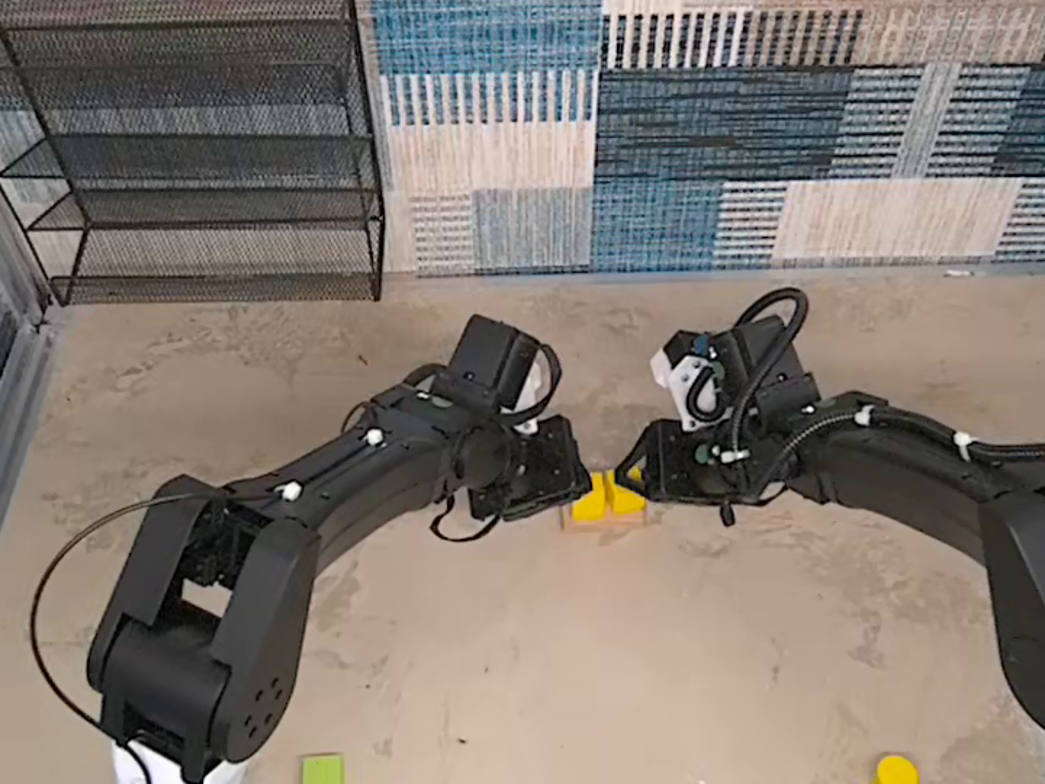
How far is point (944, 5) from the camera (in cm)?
102.4
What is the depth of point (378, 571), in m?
1.007
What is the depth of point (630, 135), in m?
1.137
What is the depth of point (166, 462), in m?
1.089
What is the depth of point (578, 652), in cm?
95.1
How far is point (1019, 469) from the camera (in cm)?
60.8
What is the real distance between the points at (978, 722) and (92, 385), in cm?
89.9
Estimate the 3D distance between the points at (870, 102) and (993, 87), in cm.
11.8
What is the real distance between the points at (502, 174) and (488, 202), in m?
0.040
